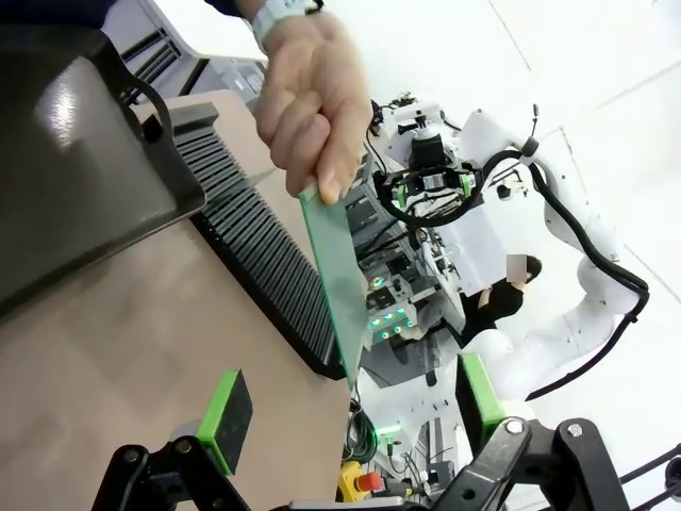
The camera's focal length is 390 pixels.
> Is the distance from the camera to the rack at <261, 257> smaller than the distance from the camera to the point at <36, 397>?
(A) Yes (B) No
(B)
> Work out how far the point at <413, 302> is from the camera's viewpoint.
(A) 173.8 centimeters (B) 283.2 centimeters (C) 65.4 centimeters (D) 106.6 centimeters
(B)
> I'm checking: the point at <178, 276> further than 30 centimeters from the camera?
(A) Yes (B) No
(A)
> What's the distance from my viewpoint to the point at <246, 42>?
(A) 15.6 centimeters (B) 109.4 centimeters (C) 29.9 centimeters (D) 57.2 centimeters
(B)
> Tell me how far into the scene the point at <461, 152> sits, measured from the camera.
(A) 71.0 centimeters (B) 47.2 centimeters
(A)
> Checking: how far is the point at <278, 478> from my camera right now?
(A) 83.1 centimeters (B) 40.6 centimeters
(B)
